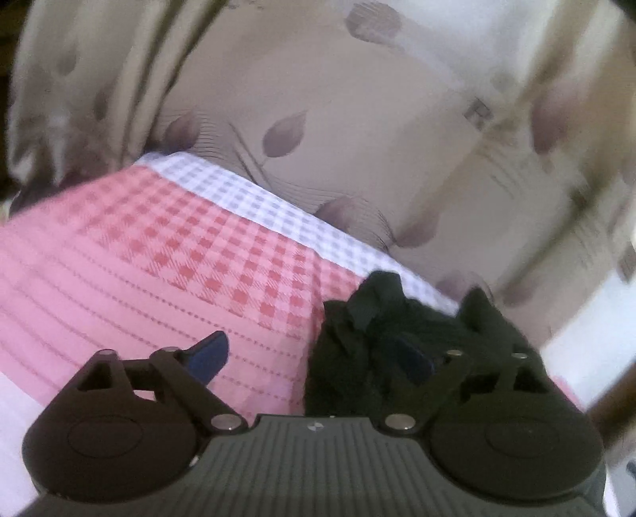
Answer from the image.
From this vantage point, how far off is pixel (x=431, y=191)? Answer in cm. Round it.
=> Around 43 centimetres.
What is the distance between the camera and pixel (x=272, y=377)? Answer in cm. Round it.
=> Around 20 centimetres.
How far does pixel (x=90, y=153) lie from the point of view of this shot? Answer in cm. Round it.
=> Around 44 centimetres.
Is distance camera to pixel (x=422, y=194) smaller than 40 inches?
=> Yes.
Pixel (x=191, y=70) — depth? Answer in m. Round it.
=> Around 0.32 metres.
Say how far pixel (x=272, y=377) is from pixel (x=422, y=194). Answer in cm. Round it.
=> Around 36 centimetres.
